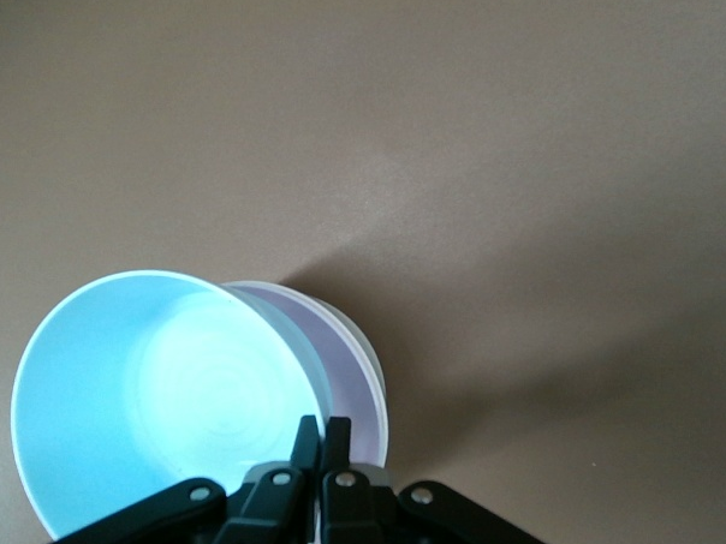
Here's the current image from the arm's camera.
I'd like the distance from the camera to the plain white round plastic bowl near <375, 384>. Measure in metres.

The depth is 0.207 m.

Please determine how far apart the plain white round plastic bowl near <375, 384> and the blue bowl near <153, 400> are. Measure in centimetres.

9.8 cm

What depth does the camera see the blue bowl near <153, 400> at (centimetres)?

I'd estimate 20.1 cm.

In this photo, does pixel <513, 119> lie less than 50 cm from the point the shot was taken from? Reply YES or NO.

YES

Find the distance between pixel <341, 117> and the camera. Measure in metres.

Around 0.233 m.

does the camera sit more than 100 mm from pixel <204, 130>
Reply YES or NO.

YES

